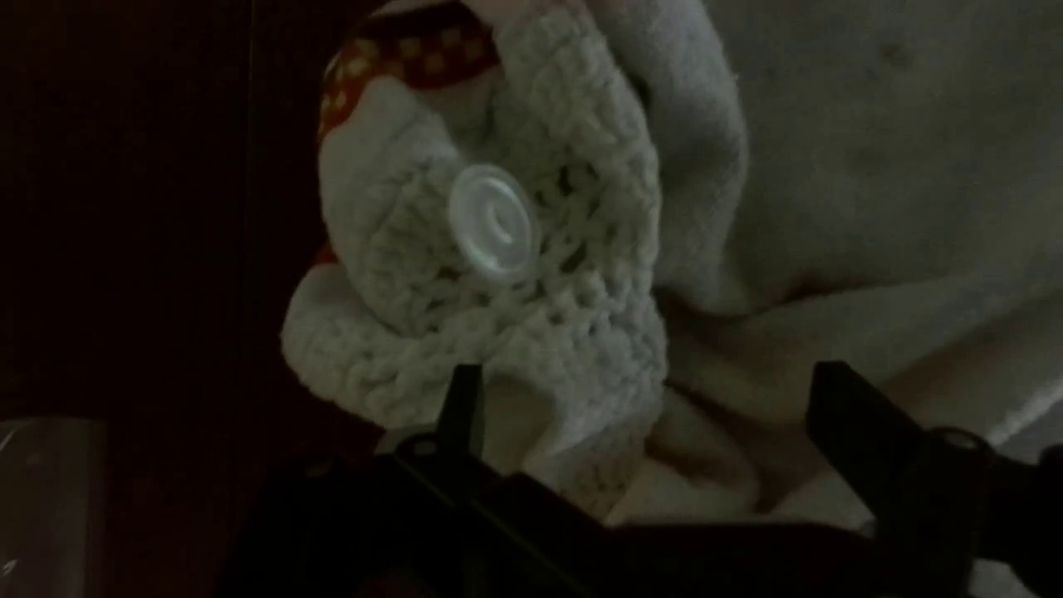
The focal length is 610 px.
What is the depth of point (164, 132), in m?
0.23
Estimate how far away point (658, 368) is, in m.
0.17
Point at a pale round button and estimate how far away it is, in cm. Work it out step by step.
Location: (493, 223)
Edges: (476, 164), (510, 284)
Apparent size = √((510 - 476)² + (284 - 164)²) = 125 px
Physical size ≈ 3.3 cm
Depth = focal length · physical size / apparent size = 610 · 3.3 / 125 = 16.1 cm
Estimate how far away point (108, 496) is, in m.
0.27
